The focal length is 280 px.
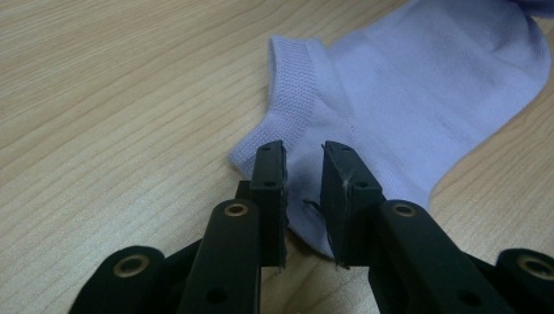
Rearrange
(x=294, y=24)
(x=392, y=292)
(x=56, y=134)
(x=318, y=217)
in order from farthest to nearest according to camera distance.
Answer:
(x=294, y=24)
(x=56, y=134)
(x=318, y=217)
(x=392, y=292)

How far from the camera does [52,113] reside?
4.93 inches

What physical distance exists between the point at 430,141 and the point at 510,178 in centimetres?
4.2

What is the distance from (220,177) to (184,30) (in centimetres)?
8.9

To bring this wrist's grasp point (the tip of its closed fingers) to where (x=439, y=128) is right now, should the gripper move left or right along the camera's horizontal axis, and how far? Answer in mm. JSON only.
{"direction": "right", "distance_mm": 60}

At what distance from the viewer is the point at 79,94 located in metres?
0.130

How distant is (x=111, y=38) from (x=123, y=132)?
6.0 cm

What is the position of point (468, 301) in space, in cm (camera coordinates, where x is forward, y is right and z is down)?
(4.7, 3.2, 2.4)

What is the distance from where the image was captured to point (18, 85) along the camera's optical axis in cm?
13.1

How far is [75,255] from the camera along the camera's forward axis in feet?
0.327

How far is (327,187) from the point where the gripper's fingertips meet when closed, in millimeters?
25

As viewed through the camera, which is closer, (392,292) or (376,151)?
(392,292)

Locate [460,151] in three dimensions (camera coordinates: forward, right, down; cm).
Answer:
(12.8, 8.5, -0.2)

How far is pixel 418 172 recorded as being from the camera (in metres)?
0.108

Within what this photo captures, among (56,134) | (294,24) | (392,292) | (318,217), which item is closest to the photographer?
(392,292)

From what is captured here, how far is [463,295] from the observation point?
4.7 cm

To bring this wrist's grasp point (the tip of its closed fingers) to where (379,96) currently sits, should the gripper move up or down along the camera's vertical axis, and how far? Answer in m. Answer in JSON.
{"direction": "up", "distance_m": 0.034}

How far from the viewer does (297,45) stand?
113mm

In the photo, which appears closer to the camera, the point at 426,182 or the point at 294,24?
the point at 426,182

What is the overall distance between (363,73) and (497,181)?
7.5cm

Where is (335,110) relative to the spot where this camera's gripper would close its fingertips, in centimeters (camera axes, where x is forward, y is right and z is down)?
(0.2, 1.3, -2.5)

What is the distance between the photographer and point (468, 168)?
0.125 m

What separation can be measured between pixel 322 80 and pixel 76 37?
13.1 cm

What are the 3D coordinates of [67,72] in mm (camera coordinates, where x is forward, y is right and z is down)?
(136, -101, -41)

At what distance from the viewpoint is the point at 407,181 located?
0.104m

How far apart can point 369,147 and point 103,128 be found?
11.2 cm

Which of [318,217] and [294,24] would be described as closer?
[318,217]
